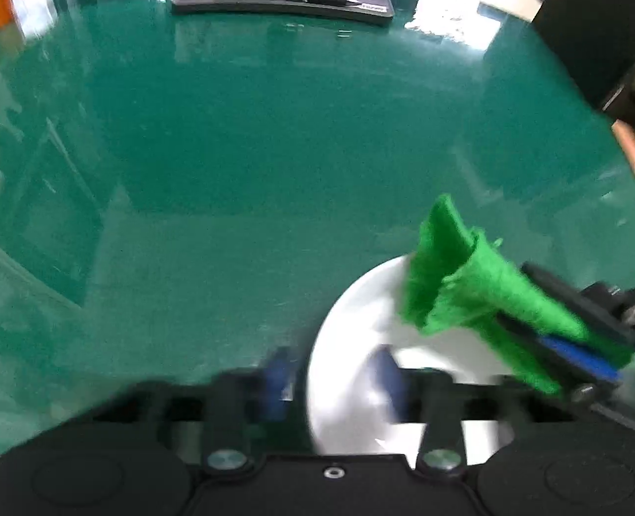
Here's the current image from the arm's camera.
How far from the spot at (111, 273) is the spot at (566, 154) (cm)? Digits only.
36.9

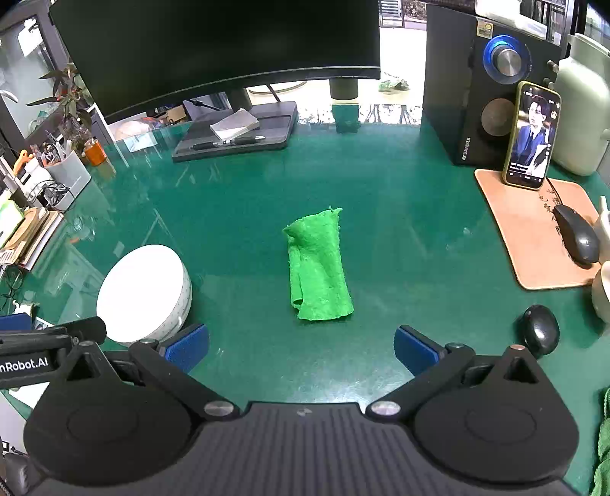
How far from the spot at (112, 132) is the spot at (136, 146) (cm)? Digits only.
102.3

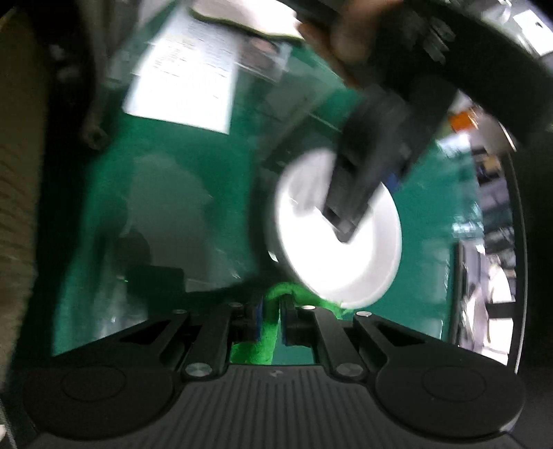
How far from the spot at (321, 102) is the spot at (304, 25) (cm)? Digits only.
15.5

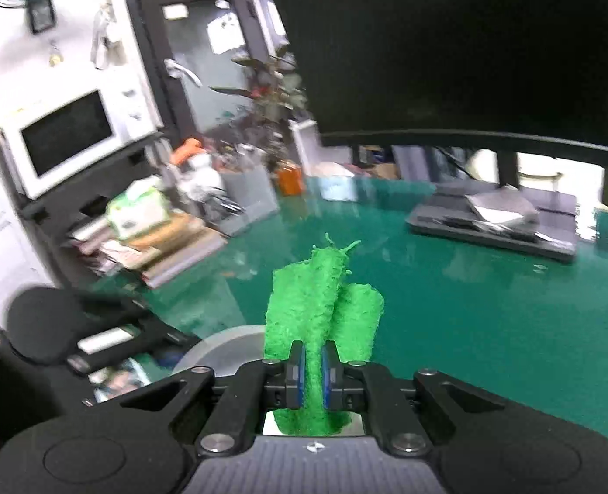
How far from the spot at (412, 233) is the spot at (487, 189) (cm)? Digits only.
14.9

